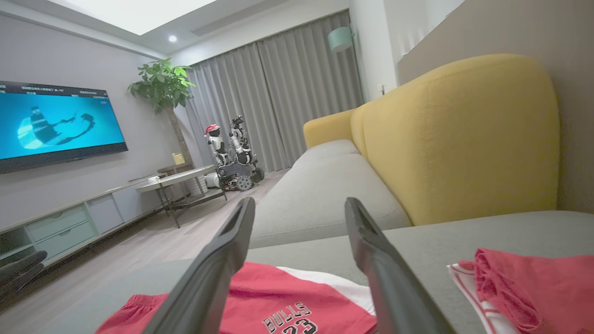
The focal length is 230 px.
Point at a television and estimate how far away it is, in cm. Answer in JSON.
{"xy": [55, 125], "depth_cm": 202.8}
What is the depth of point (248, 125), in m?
3.89
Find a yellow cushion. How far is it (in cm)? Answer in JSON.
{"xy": [459, 139], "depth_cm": 49.3}
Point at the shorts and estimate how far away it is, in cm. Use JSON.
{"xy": [287, 302], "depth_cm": 30.7}
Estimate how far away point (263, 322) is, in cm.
27.7
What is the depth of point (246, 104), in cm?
380.6
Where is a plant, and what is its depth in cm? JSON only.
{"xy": [162, 83], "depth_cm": 304.0}
